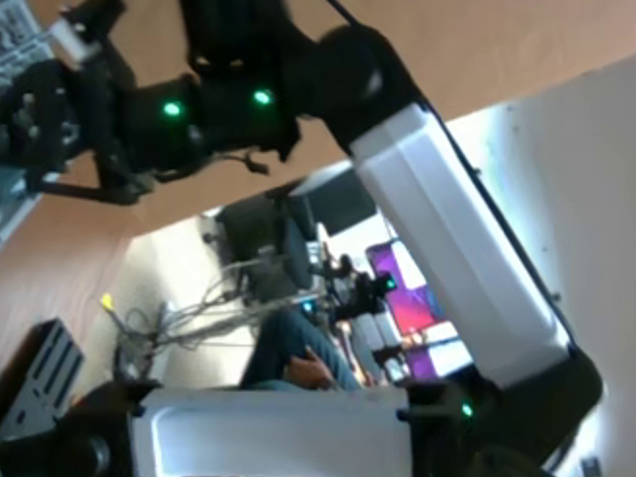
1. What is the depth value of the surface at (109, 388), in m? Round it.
0.49 metres
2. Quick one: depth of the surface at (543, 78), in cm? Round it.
92 centimetres
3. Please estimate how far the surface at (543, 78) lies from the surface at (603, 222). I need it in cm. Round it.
325 centimetres
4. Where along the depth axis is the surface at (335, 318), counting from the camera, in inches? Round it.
98 inches
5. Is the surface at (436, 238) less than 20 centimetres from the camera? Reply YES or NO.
NO
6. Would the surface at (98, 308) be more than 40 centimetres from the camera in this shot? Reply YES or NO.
YES
